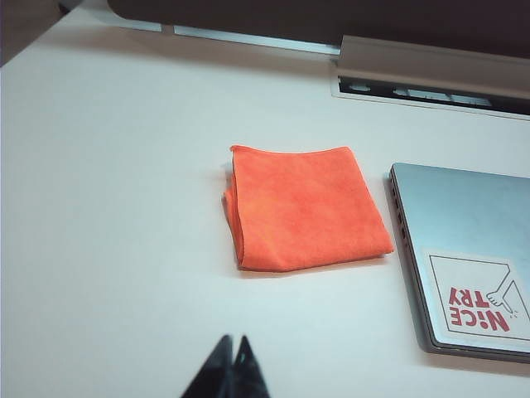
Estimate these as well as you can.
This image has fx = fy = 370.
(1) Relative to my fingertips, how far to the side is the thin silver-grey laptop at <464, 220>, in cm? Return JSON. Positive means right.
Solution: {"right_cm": 21.2}
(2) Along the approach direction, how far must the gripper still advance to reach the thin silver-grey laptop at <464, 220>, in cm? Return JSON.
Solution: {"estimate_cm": 27.9}
